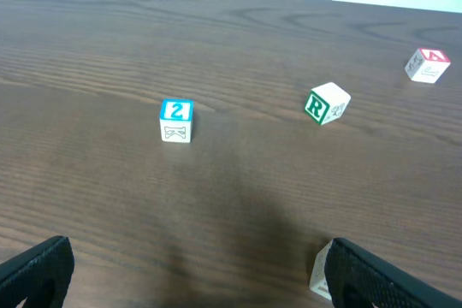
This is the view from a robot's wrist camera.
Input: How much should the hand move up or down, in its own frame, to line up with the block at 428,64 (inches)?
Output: 0.9 up
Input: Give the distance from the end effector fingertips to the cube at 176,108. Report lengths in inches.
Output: 7.3
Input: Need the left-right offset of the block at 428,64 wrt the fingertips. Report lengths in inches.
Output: 11.2 to the right
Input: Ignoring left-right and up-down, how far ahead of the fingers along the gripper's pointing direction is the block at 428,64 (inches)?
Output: 11.1
